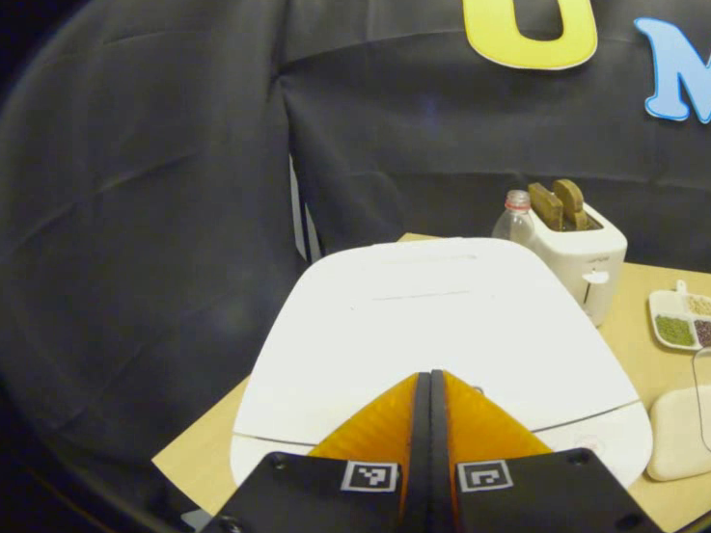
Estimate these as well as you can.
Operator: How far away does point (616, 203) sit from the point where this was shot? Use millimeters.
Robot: 512 millimeters
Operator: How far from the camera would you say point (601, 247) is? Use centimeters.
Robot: 32.1 centimeters
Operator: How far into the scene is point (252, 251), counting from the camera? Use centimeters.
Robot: 82.8 centimeters
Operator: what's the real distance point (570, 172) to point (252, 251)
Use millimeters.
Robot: 845 millimeters
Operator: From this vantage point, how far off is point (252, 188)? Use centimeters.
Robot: 78.2 centimeters
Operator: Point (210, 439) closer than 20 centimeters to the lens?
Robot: Nope
